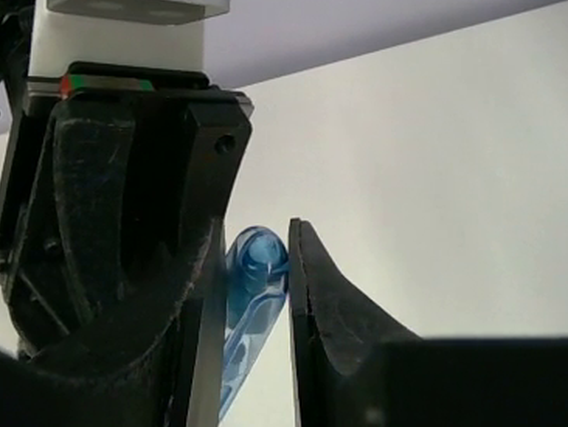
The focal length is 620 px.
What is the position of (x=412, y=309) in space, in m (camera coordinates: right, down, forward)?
(0.112, 0.083, 0.546)

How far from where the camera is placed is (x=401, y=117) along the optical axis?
664 millimetres

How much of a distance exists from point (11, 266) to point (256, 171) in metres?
0.443

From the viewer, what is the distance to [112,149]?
18.6 cm

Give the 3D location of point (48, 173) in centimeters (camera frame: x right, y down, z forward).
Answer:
(-7.5, -1.3, 19.4)

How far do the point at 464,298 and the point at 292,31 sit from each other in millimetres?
383

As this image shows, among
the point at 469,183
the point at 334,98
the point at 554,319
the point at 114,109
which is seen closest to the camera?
the point at 114,109

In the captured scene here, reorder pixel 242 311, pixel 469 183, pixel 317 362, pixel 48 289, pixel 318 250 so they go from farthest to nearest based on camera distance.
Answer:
pixel 469 183 → pixel 48 289 → pixel 242 311 → pixel 318 250 → pixel 317 362

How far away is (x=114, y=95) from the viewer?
0.617ft

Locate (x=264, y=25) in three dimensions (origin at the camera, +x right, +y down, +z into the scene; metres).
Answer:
(-0.023, -0.227, 0.724)

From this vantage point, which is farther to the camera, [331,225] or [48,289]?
[331,225]

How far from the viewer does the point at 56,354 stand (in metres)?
0.075

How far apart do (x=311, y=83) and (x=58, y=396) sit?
69.8 cm

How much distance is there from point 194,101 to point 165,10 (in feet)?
0.148

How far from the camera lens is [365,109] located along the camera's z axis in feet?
2.235

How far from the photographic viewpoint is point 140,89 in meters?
0.196

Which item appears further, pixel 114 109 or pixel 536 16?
pixel 536 16

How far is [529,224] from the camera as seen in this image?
0.568 metres

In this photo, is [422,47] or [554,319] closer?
[554,319]

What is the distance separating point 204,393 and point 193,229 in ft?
0.415

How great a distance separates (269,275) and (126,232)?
3.56 inches

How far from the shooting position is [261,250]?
0.453 feet

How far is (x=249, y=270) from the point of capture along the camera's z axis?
139 millimetres
